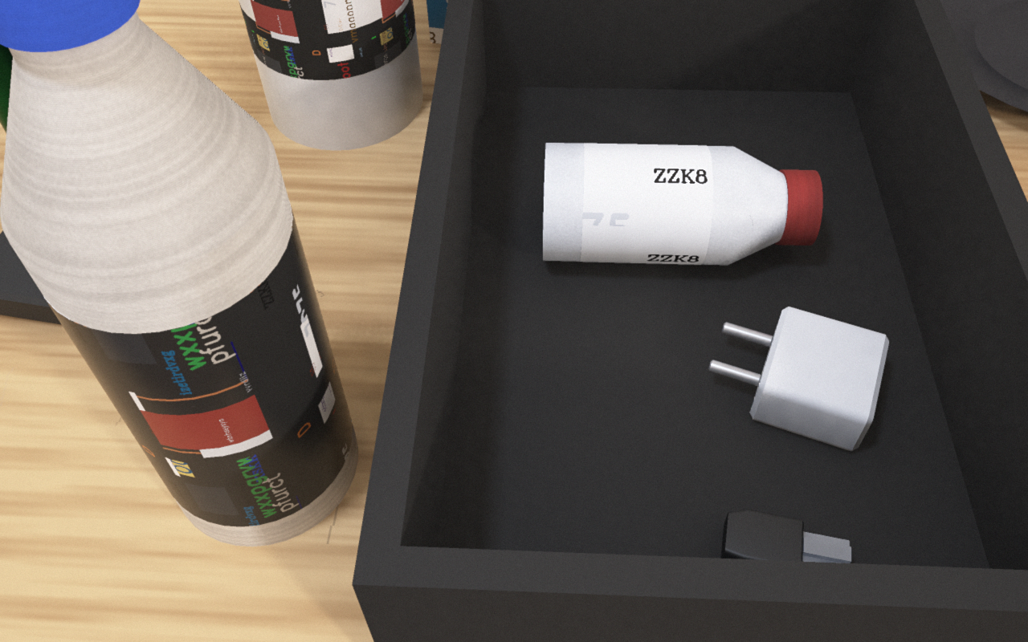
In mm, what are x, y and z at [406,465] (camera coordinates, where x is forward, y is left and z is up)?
(240, 28, -38)

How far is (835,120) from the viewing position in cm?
43.5

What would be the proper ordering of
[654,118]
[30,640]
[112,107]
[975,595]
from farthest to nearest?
[654,118], [30,640], [975,595], [112,107]

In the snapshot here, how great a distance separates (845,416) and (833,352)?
0.03 metres

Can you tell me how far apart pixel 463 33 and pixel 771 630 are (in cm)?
24.7

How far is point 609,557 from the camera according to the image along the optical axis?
0.731 feet

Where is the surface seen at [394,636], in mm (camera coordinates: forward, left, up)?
(246, 32, -85)

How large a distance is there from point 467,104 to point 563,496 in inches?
6.20

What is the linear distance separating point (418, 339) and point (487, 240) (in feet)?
0.43

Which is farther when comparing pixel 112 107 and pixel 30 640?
pixel 30 640

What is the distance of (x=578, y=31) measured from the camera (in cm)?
42.9

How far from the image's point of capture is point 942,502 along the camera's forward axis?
1.016 ft

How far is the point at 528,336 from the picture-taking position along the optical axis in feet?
1.17

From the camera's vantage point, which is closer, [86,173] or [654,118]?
[86,173]

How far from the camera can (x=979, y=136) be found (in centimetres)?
31.8

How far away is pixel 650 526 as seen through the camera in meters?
0.31

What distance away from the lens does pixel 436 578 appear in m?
0.22

